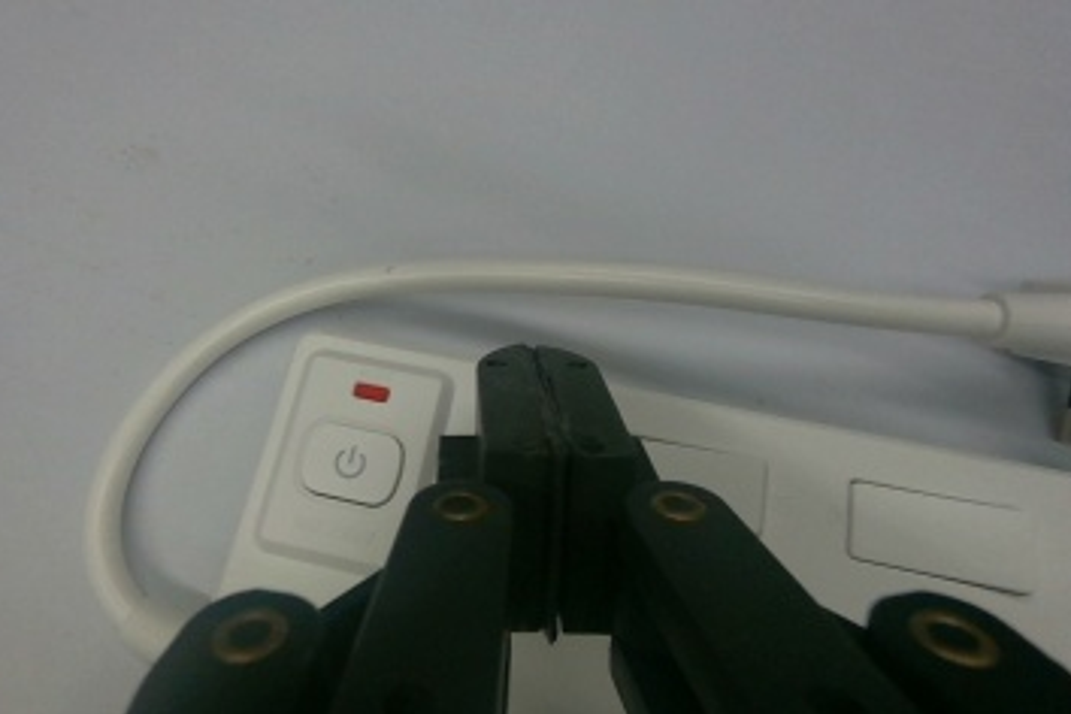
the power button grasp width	2 centimeters
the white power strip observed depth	11 centimeters
